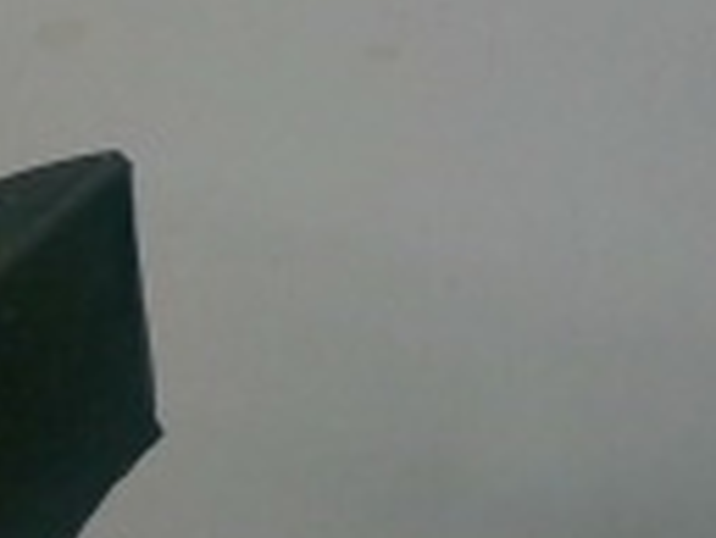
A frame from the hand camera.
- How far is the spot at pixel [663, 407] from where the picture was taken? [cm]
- Maybe 16.8 cm.
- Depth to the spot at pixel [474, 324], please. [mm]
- Its depth is about 181 mm.
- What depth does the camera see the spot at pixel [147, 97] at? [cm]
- It's roughly 21.6 cm from the lens.
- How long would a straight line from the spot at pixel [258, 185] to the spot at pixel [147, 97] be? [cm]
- They're about 3.0 cm apart.
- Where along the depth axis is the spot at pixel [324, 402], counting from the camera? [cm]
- I'd estimate 17.9 cm.
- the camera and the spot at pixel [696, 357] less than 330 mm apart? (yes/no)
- Yes.
